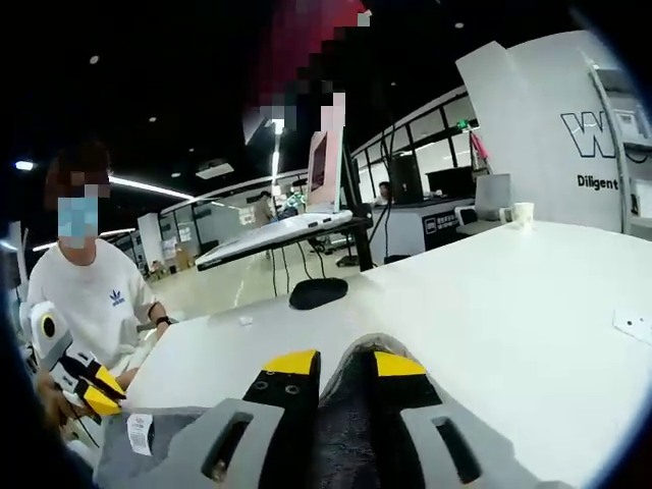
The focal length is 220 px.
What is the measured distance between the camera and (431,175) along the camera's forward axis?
324.2 centimetres

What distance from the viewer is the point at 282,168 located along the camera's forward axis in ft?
17.72

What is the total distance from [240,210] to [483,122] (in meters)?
5.60

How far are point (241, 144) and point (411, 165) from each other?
3410mm

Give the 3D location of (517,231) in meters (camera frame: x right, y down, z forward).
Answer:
(0.559, -0.074, 0.496)

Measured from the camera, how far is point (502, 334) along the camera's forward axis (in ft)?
0.54

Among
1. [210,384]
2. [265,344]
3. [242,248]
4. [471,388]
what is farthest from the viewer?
[242,248]

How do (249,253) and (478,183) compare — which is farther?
(478,183)

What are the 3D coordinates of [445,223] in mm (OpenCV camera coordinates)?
(1109, -325, 1995)

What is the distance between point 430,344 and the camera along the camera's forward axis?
0.19m

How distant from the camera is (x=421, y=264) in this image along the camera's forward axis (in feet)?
1.41

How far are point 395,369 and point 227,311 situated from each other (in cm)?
38.5

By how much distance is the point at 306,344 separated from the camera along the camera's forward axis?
241mm

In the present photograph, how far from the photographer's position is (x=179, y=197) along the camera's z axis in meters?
4.64

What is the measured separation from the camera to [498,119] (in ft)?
4.91

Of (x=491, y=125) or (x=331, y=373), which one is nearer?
(x=331, y=373)

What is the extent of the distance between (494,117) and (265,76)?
247.7 cm
